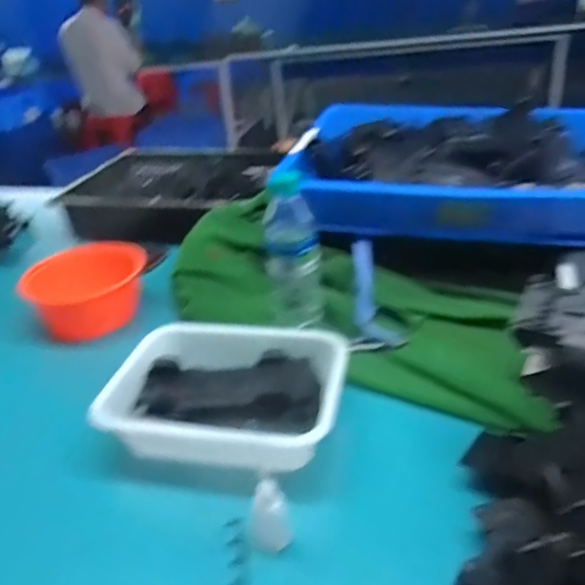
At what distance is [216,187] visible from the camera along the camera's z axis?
104.8cm

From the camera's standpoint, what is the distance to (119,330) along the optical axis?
2.662 feet

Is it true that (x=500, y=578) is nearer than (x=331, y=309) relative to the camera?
Yes

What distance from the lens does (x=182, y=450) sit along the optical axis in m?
0.55

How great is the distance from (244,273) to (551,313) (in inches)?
17.44

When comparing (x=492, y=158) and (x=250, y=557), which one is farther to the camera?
(x=492, y=158)

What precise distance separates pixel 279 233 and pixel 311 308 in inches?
4.56

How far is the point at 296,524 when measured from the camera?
486mm

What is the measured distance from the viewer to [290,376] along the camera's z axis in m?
0.62

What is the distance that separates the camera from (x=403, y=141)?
854 millimetres

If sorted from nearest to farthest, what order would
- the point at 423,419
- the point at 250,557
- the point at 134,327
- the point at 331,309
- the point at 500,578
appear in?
the point at 500,578 < the point at 250,557 < the point at 423,419 < the point at 331,309 < the point at 134,327

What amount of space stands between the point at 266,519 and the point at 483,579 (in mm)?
172

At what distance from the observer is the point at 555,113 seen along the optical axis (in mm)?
871

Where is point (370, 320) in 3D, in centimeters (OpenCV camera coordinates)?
(10.3, 3.8, 72.5)

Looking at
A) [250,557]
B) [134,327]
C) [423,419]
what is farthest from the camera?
[134,327]

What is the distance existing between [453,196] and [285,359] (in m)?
0.29

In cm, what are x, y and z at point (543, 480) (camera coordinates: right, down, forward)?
(15.4, 11.6, 33.7)

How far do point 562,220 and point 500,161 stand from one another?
13.9 cm

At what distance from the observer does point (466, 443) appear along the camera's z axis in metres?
0.52

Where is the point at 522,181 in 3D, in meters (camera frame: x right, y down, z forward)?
(0.310, -0.149, 0.737)

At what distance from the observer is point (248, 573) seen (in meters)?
0.46

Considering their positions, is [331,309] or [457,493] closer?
[457,493]

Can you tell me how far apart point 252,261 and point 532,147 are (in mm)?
429
